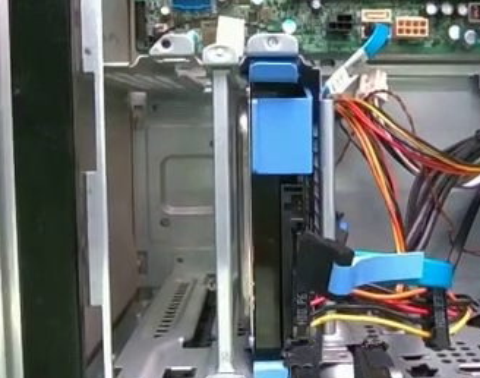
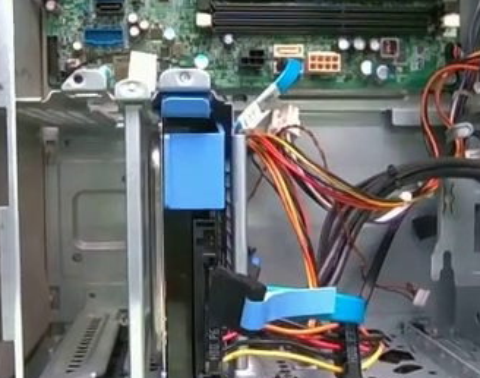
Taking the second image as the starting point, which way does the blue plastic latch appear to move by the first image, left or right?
right
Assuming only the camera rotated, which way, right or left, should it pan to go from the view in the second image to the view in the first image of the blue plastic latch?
left
